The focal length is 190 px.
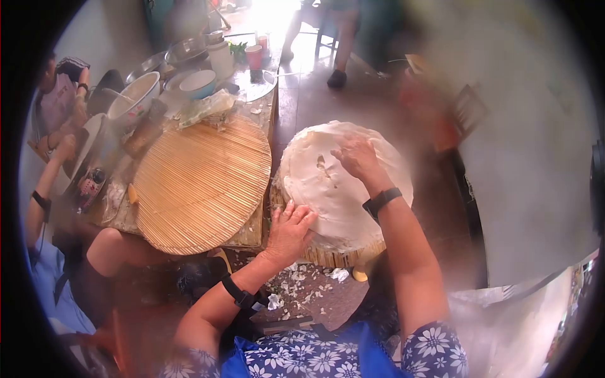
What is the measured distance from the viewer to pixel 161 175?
0.402 meters

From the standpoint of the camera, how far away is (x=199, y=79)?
1.636 ft

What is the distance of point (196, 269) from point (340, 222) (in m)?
0.348

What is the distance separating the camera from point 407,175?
1.690ft

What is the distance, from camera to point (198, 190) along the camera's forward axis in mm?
403

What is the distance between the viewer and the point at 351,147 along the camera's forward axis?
16.38 inches

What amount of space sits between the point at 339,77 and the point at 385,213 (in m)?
1.379

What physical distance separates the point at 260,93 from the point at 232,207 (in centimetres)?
40.6

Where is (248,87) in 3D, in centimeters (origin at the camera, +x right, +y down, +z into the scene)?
(-22.5, -35.9, 59.4)

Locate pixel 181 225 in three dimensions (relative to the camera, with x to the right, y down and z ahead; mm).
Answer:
(-291, 85, 355)

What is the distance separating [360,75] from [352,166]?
1.489 metres

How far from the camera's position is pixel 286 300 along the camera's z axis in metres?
0.722

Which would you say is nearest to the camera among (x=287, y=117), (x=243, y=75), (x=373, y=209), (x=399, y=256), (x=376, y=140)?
(x=399, y=256)

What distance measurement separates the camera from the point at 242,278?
1.064ft

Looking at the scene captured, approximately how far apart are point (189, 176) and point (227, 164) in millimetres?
109

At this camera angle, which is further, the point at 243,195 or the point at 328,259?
the point at 328,259

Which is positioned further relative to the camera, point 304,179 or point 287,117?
point 287,117

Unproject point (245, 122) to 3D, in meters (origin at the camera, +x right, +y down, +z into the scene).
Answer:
(-0.189, -0.186, 0.502)

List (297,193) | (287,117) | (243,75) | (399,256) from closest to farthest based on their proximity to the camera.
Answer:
(399,256) → (297,193) → (243,75) → (287,117)

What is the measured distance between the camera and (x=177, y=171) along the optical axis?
41.8 centimetres

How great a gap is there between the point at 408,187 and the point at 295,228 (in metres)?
0.337

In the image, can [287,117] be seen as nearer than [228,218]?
No

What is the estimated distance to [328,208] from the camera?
1.510 feet
